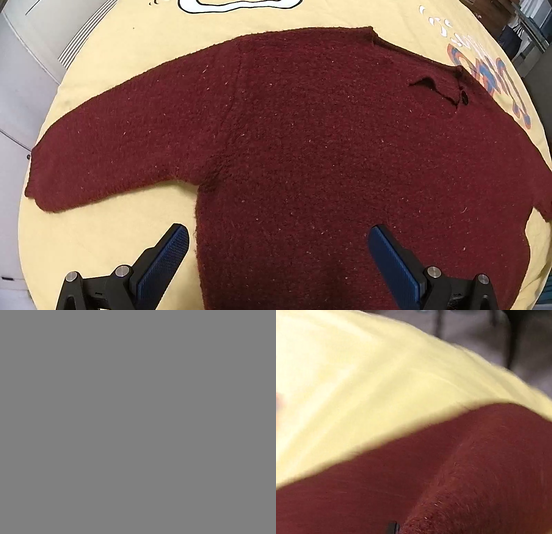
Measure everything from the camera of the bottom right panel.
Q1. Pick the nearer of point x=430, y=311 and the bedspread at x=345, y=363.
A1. Closer: the bedspread at x=345, y=363

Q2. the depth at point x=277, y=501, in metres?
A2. Estimated at 0.171 metres.

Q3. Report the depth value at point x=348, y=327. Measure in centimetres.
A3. Depth: 34.3 centimetres.

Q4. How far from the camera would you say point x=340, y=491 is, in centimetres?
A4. Estimated at 16.9 centimetres.

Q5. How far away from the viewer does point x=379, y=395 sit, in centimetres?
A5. It's roughly 22.8 centimetres from the lens.

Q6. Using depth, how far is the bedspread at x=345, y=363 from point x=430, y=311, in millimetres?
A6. roughly 1344 millimetres

